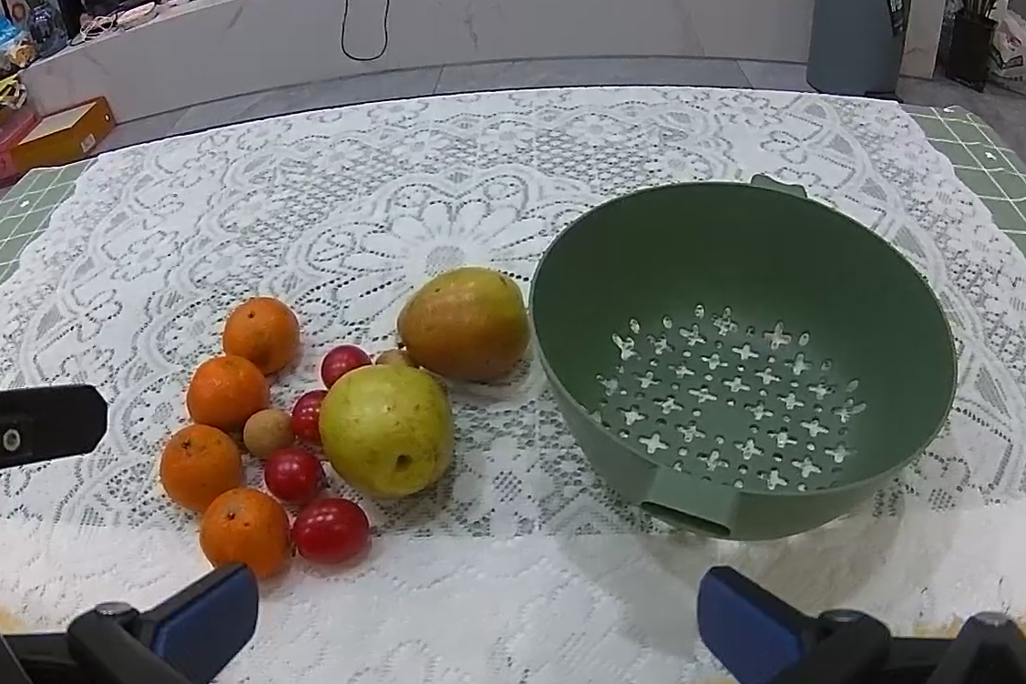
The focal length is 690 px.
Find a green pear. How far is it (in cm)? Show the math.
Pixel: (386, 425)
Edge pixels: (319, 430), (453, 430)
Span in the image = 453 − 319 = 134 px
Real span ≈ 6.3 cm
Distance = focal length × real span ÷ span in the image = 690 × 6.3 ÷ 134 = 32.4 cm
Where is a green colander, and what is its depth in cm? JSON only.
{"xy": [745, 360], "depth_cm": 36.5}
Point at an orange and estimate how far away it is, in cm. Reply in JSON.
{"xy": [244, 528], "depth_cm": 29.3}
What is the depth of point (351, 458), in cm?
30.4
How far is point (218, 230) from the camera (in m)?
0.523
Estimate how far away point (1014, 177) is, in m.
0.469
